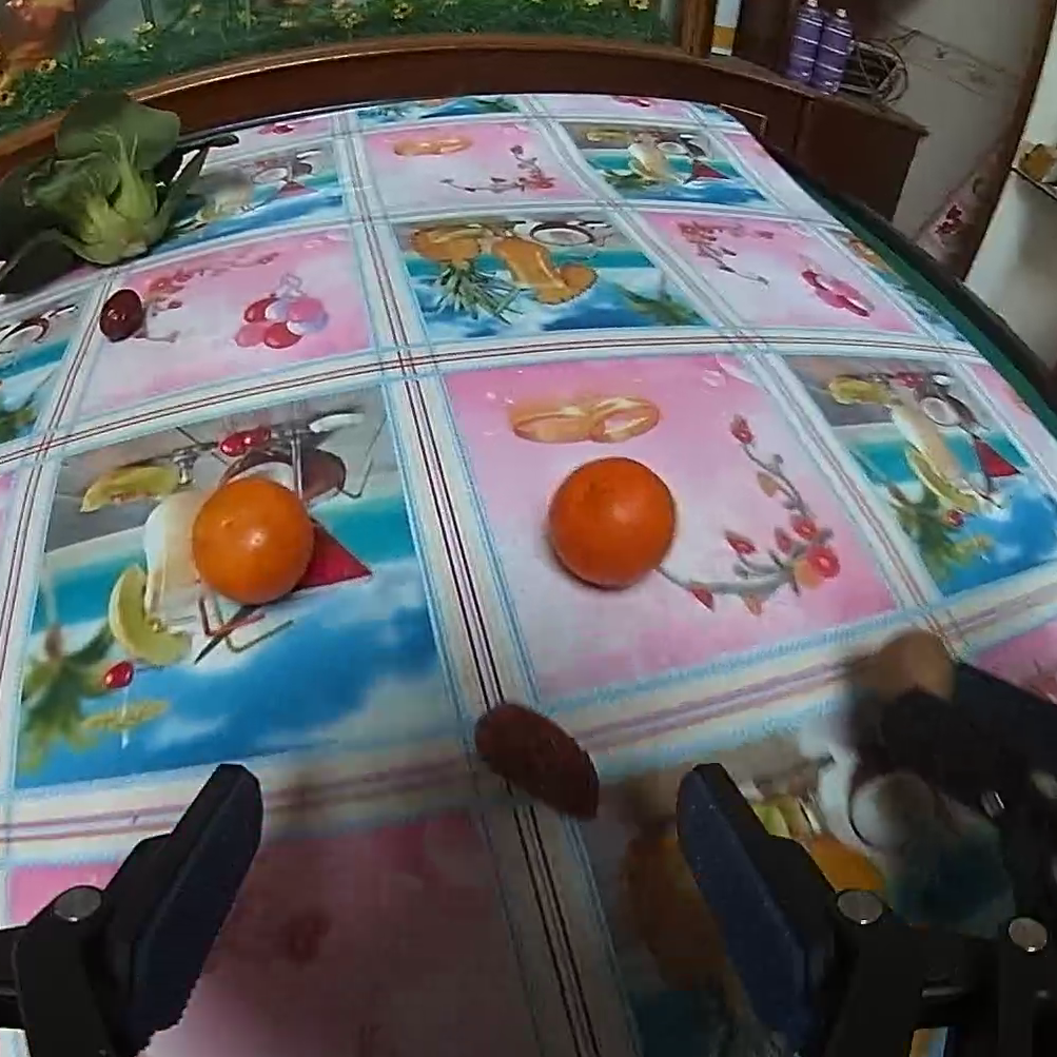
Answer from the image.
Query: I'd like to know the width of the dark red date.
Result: Approx. 1.7 centimeters
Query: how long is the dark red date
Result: Approx. 3.2 centimeters
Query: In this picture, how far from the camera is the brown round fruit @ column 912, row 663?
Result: Approx. 13.1 centimeters
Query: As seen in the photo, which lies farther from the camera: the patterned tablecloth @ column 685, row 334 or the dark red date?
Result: The patterned tablecloth
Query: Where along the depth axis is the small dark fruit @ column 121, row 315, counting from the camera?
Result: Approx. 23.9 centimeters
